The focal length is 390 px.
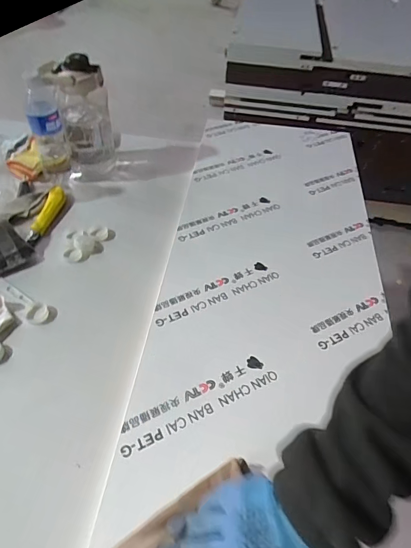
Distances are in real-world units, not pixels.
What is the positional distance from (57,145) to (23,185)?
0.118 m

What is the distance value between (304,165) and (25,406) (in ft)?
2.537

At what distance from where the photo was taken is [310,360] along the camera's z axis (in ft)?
1.903

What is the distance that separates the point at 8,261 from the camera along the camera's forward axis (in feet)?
2.278

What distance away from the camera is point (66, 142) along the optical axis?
0.866m

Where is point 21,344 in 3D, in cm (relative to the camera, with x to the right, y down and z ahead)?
(-28.8, 11.0, 60.3)

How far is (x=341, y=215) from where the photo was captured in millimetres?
838

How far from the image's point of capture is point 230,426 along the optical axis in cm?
51.2

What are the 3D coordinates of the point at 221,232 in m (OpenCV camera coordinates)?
(0.031, -0.082, 0.768)

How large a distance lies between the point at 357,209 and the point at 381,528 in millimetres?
672

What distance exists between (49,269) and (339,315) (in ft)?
1.689

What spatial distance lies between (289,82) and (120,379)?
171.9 cm

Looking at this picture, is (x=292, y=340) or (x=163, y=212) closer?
(x=292, y=340)

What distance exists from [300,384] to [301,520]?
0.806 ft

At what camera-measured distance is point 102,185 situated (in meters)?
0.890

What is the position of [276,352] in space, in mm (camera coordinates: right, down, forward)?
(108, 119, 588)

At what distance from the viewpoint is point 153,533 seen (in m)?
0.407

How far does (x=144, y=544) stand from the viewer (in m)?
0.399

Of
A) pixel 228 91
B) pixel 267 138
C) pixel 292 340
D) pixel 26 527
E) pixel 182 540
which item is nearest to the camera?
pixel 182 540

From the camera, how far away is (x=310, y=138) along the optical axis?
3.372 feet

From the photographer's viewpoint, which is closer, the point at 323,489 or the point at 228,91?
the point at 323,489

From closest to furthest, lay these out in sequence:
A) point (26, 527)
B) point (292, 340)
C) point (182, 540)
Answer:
1. point (182, 540)
2. point (26, 527)
3. point (292, 340)

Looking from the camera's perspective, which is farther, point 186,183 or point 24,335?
point 186,183
